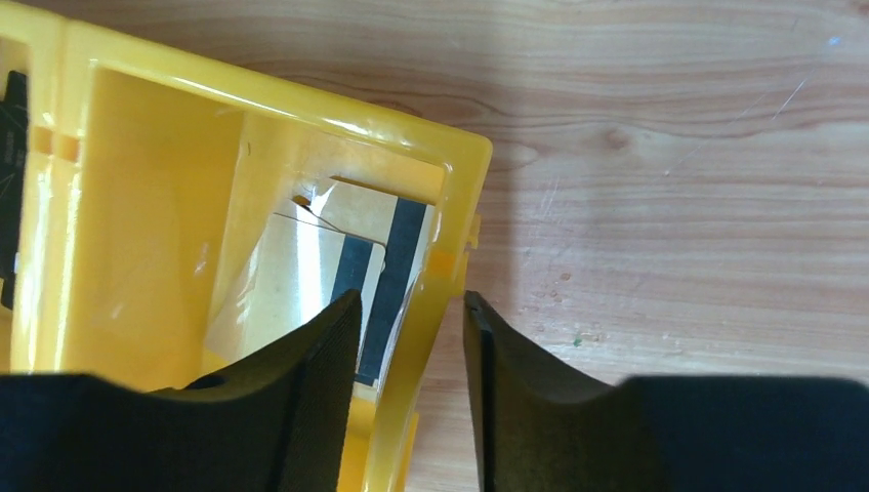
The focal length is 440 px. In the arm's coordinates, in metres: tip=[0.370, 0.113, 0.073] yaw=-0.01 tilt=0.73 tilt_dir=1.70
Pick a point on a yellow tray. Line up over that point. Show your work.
Yellow tray: at (173, 137)
Where the gripper would land: (412, 301)
Offset right in the picture ~ -0.086 m
Offset up in the picture ~ 0.056 m
Picture right, in the arm's axes = (cos(yaw), sin(yaw)) = (cos(-0.01), sin(-0.01)) = (1.000, -0.010)
Picture up, in the arm's axes = (-sin(yaw), cos(yaw)) = (0.010, 1.000)
Move = offset right * picture right + offset up * picture up = -0.086 * (1.000, -0.010) + 0.056 * (0.010, 1.000) = (-0.085, 0.057) m
Target = tip + move = (0.370, 0.113) + (-0.085, 0.057) = (0.285, 0.170) m
Distance to move = sqrt((-0.085)**2 + 0.057**2) = 0.102 m
Lined up to begin with (within 0.02 m)? 0.102 >= 0.02, so no
